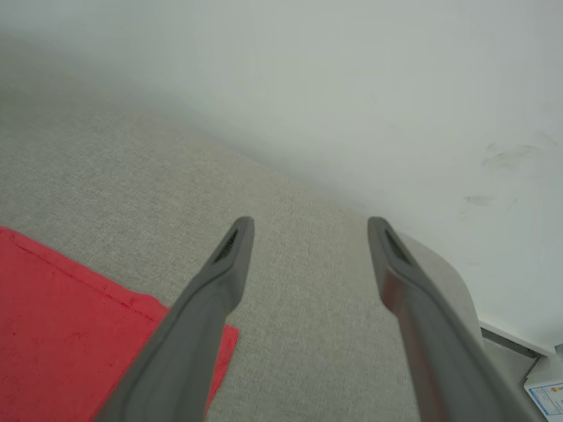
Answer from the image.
> Locate the white wall with one point. If it isn't there, say 'N/A'.
[402, 88]
